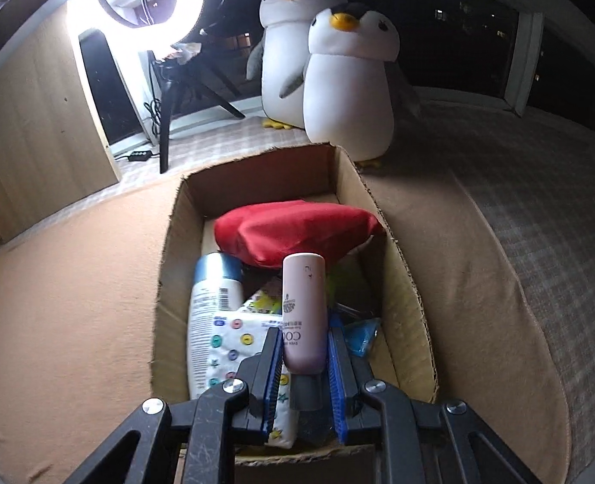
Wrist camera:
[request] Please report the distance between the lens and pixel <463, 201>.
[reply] 28.2 centimetres
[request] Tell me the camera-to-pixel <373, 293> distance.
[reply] 21.3 centimetres
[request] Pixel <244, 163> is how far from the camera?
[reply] 26.8 centimetres
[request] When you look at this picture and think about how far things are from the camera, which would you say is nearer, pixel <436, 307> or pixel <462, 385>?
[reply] pixel <462, 385>
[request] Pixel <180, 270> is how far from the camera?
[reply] 21.6 centimetres
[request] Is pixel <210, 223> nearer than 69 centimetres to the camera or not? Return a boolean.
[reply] true
